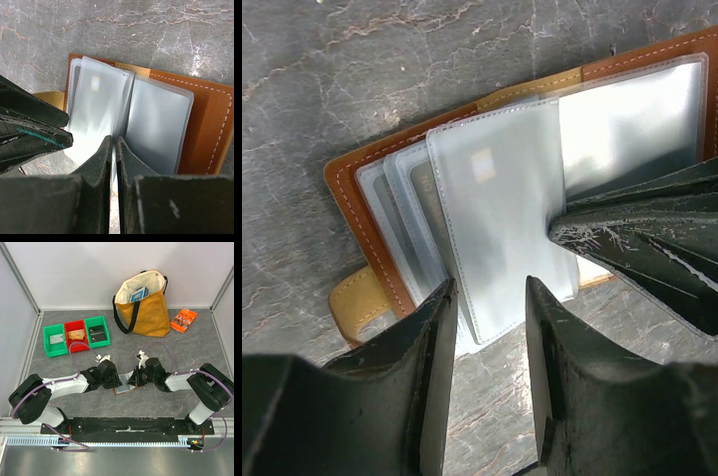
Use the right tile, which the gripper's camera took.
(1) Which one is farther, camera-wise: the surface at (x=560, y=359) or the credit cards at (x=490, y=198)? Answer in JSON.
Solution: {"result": "credit cards at (x=490, y=198)"}
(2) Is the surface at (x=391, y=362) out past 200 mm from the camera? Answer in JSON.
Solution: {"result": false}
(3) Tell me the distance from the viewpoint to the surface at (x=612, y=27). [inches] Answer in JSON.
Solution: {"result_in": 6.2}
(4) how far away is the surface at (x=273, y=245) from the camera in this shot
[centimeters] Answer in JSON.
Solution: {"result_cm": 13.0}
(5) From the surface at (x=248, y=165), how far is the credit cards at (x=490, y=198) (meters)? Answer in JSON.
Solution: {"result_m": 0.079}
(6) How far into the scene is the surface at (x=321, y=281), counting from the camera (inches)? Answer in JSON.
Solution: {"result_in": 5.6}
